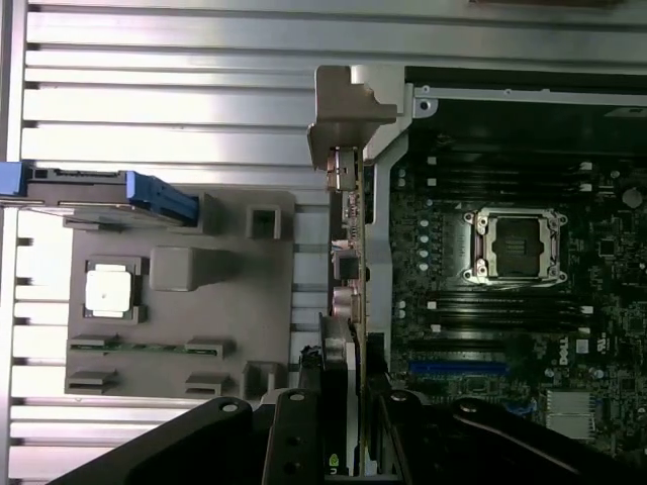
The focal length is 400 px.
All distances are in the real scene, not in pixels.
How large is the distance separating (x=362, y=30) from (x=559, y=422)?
429 mm

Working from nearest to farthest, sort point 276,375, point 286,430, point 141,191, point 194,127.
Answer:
point 286,430 → point 141,191 → point 276,375 → point 194,127

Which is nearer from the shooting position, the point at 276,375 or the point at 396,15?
the point at 276,375

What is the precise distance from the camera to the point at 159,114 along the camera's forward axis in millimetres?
399

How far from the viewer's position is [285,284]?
38.8 cm

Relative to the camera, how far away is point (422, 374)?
37.6cm

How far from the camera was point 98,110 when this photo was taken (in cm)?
40.0

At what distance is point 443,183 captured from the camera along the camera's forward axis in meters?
0.38

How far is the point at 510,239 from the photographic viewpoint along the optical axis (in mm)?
379

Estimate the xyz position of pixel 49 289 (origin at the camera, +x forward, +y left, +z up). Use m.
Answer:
(0.394, 0.273, -0.042)

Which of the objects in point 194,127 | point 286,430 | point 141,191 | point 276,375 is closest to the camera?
point 286,430

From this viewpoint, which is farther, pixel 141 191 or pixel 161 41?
pixel 161 41

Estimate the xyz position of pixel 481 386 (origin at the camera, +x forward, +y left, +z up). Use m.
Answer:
(0.378, -0.152, -0.133)

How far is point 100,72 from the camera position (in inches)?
15.80

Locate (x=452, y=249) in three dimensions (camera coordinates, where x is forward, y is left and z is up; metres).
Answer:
(0.378, -0.123, -0.002)

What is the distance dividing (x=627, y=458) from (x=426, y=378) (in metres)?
0.21

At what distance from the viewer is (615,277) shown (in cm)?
38.3

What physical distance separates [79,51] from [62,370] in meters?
0.32

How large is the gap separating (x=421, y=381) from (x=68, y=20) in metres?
0.51

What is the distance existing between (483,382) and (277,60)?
1.236 ft

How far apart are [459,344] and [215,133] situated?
0.32 meters

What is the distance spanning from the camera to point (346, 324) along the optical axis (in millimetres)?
153

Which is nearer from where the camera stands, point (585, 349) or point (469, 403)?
point (469, 403)
